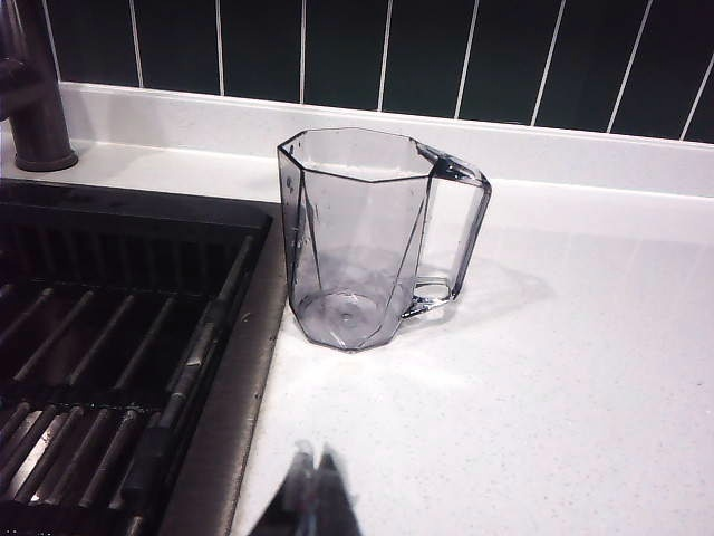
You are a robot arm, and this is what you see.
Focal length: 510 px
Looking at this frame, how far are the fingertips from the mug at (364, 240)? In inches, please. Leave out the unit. 5.8
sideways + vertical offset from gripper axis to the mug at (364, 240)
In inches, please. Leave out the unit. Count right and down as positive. [0.2, 1.2]
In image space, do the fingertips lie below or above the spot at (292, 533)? Above
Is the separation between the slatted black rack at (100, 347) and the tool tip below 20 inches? Yes
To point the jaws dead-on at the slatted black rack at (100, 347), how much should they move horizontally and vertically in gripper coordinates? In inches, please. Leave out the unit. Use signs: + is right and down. [-7.1, 6.1]
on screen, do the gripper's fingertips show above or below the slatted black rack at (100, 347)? Below
